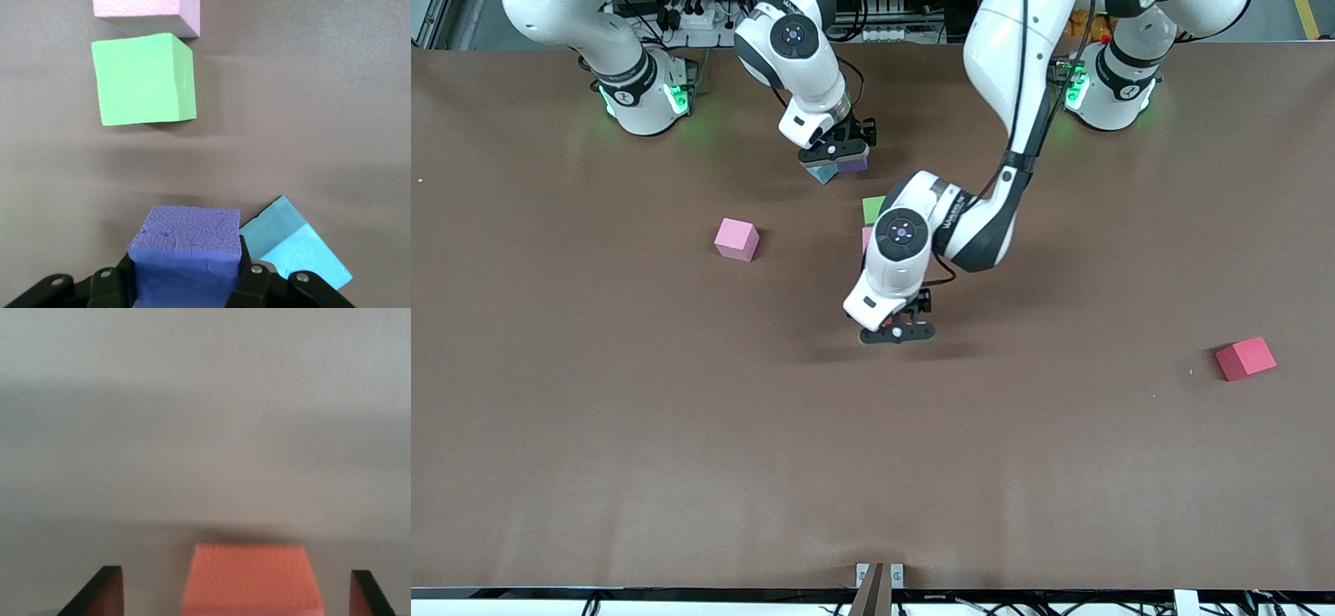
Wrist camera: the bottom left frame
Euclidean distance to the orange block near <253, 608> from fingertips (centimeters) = 1.5
